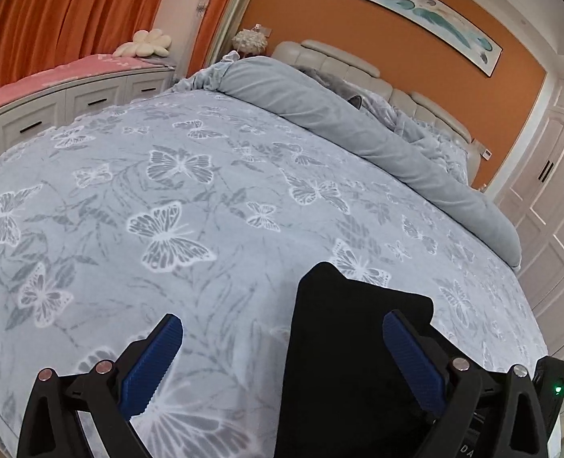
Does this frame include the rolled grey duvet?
Yes

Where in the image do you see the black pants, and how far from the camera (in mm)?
(347, 366), 199 millimeters

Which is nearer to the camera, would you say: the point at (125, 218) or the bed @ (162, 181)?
The point at (125, 218)

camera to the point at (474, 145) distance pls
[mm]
1643 millimeters

